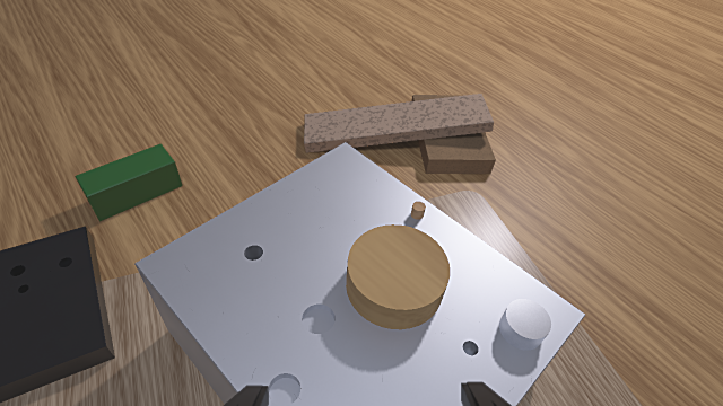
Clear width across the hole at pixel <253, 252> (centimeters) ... 1.0
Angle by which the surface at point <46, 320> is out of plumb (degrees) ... 90
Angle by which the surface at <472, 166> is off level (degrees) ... 89
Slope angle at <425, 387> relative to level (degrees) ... 0
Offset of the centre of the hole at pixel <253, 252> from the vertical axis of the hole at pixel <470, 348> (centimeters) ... 12.3
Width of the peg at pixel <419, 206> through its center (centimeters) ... 0.8
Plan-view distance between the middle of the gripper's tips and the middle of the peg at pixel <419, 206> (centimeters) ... 14.5
